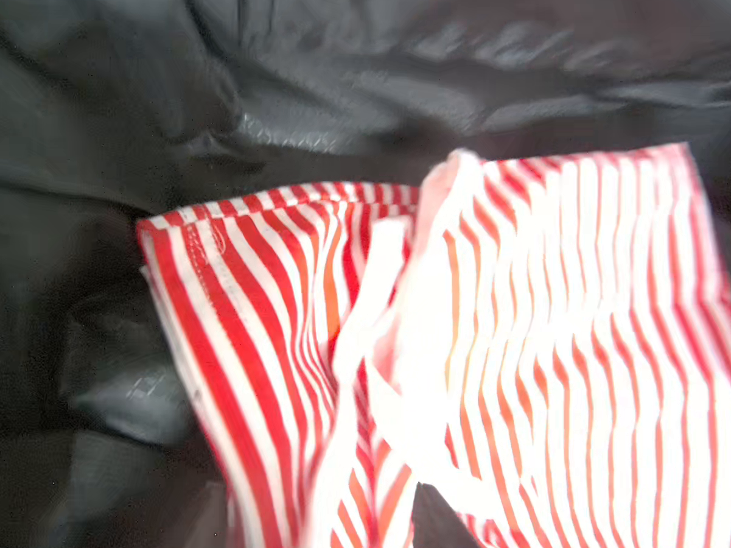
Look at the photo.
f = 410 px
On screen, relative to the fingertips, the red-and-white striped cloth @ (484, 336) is higher.
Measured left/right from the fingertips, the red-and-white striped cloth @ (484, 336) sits 0.06 m to the right.
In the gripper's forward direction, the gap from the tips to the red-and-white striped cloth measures 0.07 m.
